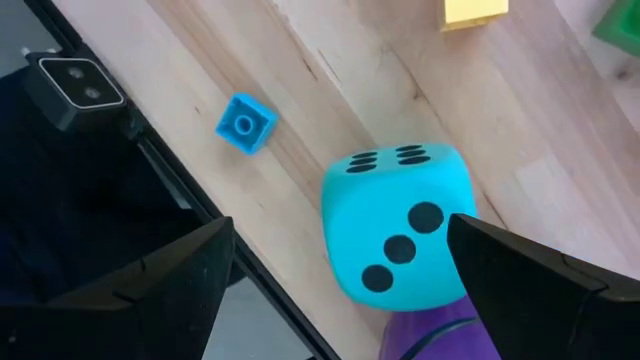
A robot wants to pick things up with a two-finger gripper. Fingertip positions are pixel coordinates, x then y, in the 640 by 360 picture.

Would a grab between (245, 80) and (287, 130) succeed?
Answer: Yes

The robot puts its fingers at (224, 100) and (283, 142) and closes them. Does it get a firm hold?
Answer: Yes

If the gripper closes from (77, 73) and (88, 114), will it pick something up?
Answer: No

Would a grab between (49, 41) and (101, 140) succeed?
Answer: Yes

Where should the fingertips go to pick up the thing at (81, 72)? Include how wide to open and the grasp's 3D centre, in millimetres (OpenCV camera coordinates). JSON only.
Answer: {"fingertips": [[66, 35], [98, 147]], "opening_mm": 84, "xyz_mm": [-181, -65, 248]}

